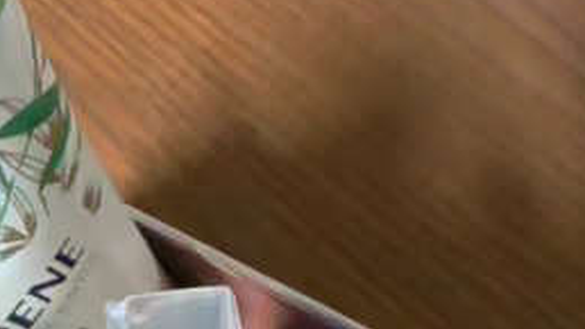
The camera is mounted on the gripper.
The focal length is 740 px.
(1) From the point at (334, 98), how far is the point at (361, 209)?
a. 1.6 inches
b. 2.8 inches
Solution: a
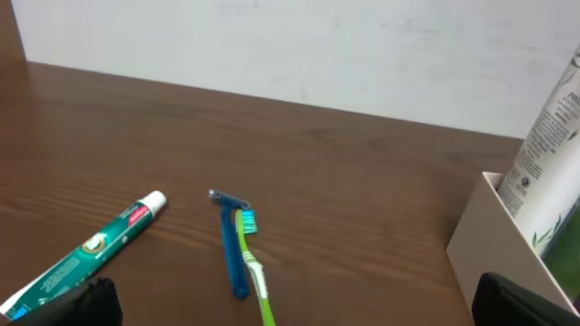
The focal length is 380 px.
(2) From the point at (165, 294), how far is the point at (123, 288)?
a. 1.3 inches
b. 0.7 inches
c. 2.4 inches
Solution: a
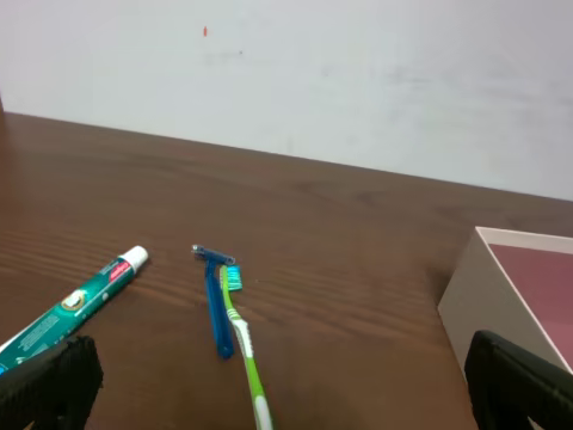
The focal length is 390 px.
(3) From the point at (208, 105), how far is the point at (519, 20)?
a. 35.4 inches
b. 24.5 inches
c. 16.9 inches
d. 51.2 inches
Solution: c
